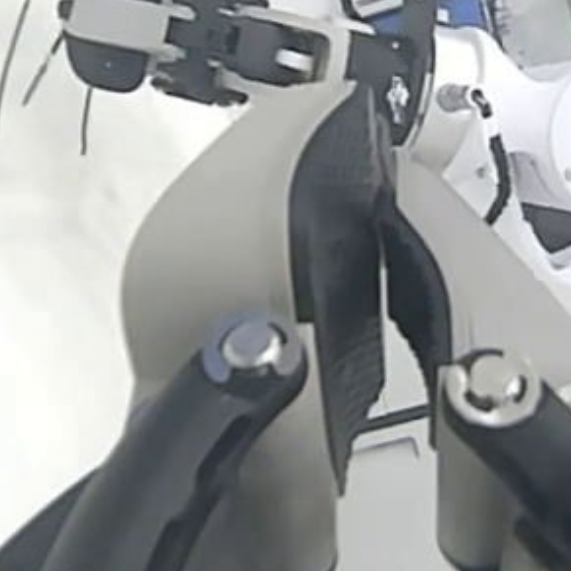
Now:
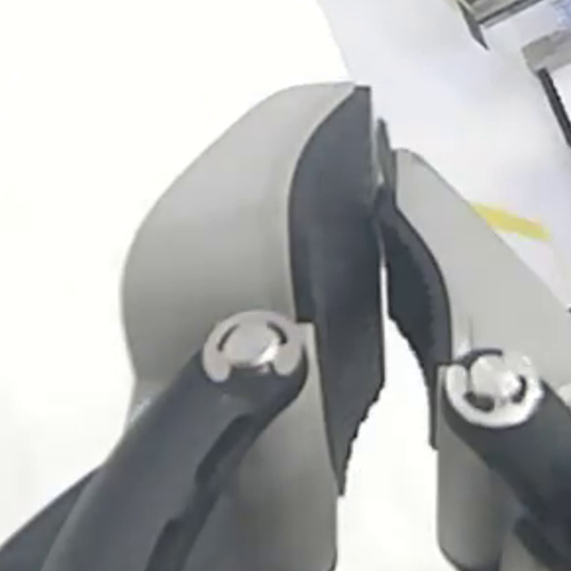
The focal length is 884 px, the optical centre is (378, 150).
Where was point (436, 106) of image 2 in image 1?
out of view
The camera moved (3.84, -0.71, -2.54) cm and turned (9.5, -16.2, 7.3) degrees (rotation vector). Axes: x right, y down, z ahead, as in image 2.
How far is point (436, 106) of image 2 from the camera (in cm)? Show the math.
In image 1: out of view, so can't triangulate
Depth: about 294.6 cm
